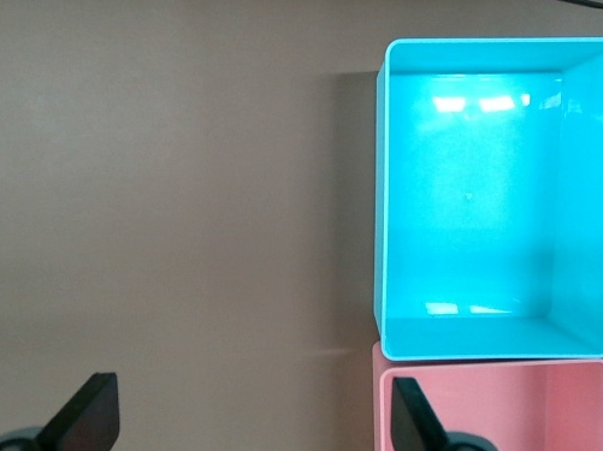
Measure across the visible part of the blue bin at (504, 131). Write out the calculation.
Real size ≈ 32.0 cm
Edges: (502, 357), (506, 39)
Apparent size = sqrt((506 - 502)^2 + (357 - 39)^2) = 318 px
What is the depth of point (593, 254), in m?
0.495
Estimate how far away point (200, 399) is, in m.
0.592
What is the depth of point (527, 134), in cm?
55.1
